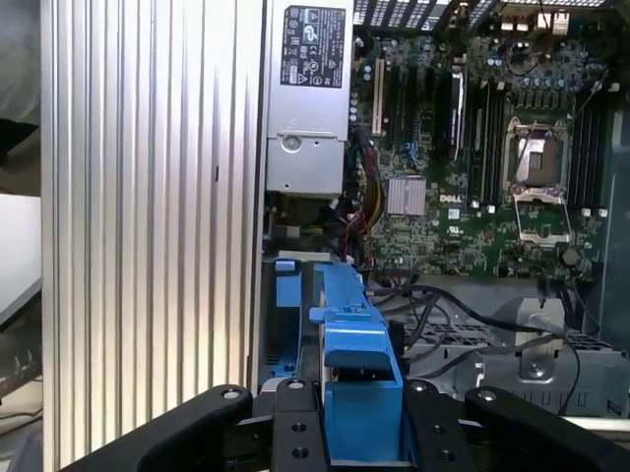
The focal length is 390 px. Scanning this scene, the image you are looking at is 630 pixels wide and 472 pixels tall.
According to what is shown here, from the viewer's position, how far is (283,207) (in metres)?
0.385

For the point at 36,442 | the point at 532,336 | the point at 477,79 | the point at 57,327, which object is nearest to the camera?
the point at 532,336

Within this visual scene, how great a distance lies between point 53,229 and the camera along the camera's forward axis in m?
0.513

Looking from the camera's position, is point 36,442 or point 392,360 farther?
point 36,442

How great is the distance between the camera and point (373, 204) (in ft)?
1.341

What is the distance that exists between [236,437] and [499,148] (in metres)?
0.470

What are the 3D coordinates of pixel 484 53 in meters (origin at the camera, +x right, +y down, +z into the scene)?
(0.204, -0.226, 0.464)

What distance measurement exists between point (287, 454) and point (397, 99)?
1.490 feet

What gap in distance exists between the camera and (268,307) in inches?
14.42

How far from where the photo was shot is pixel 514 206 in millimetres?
468

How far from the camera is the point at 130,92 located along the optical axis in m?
0.489

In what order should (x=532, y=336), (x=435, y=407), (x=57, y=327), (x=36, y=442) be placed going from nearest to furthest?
1. (x=435, y=407)
2. (x=532, y=336)
3. (x=57, y=327)
4. (x=36, y=442)

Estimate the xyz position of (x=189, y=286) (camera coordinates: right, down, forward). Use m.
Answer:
(-0.162, 0.058, 0.504)

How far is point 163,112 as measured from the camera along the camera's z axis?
0.492 m

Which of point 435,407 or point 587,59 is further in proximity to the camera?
point 587,59

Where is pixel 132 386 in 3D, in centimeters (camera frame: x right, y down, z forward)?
(-23.8, 19.1, 50.6)

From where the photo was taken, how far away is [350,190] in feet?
1.470

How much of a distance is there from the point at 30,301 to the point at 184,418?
1.938ft

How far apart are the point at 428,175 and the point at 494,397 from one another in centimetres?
39.6

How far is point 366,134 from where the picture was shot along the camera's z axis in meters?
0.466

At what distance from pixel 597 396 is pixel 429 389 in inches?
15.86

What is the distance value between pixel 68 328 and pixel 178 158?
0.266 m

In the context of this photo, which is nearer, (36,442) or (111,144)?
(111,144)
